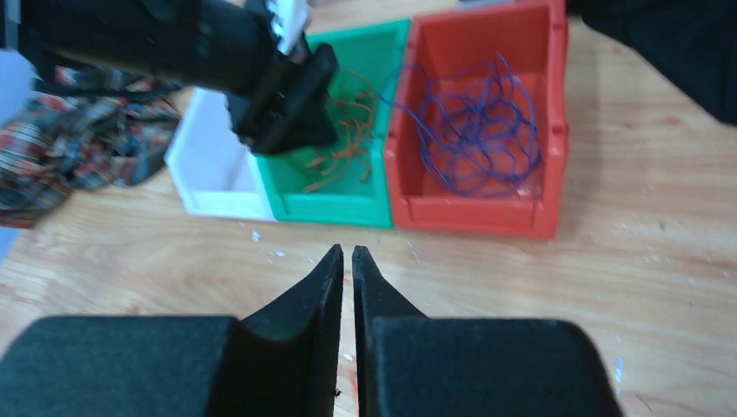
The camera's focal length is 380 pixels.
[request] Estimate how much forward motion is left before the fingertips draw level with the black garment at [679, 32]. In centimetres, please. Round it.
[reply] That'd be 22 centimetres.
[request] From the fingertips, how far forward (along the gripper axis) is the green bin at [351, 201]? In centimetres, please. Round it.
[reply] Around 13 centimetres to go.
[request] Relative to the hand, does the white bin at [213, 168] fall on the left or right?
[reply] Left, that's it.
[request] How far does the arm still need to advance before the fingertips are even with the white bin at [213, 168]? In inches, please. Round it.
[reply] About 9 inches, forward only.
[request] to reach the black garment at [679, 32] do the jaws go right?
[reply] yes
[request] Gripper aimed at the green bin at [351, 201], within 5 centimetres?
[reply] no
